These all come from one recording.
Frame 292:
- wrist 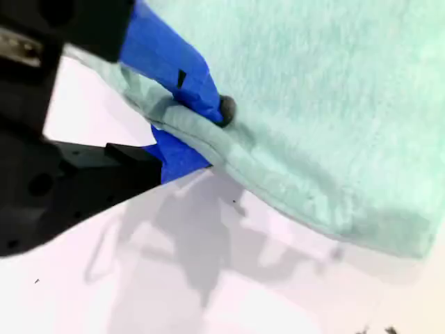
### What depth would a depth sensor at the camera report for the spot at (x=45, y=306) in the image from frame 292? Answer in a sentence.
The spot at (x=45, y=306) in the image from frame 292 sits about 6.3 in away.

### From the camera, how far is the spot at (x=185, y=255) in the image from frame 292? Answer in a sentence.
The camera is 5.2 in from the spot at (x=185, y=255) in the image from frame 292.

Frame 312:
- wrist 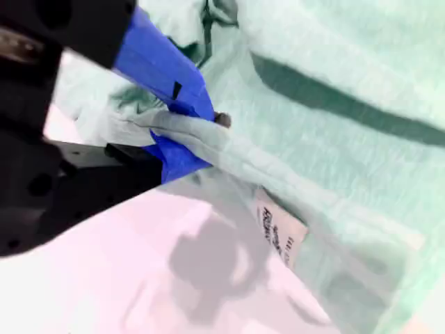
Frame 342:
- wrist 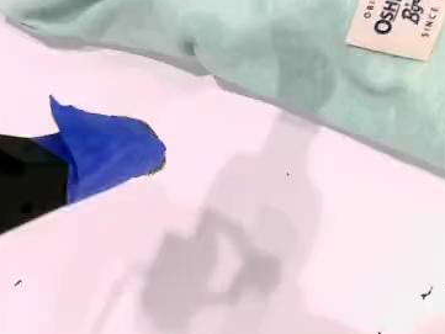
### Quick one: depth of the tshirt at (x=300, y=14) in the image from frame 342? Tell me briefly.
Around 6.8 in.

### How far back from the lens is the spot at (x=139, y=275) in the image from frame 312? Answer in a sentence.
The depth is 6.7 in.

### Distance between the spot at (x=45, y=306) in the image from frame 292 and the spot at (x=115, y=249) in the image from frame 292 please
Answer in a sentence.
That's roughly 2.3 in.

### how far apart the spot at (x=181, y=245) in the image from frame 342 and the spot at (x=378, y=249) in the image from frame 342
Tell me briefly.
About 2.9 in.

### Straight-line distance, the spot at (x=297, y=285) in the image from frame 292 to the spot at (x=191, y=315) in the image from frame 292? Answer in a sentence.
I get 2.0 in.

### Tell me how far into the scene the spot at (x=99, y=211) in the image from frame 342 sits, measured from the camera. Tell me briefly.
8.0 in from the camera.

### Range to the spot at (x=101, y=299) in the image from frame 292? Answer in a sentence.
It's about 5.7 in away.

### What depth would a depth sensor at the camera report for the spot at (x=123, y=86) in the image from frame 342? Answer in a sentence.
I'd estimate 8.0 in.

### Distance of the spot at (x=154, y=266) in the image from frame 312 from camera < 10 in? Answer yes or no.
Yes

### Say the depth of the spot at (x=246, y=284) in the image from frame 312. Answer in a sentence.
I'd estimate 5.6 in.

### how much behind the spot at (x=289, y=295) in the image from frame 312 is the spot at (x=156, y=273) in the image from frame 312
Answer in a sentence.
It's 1.3 in farther away.

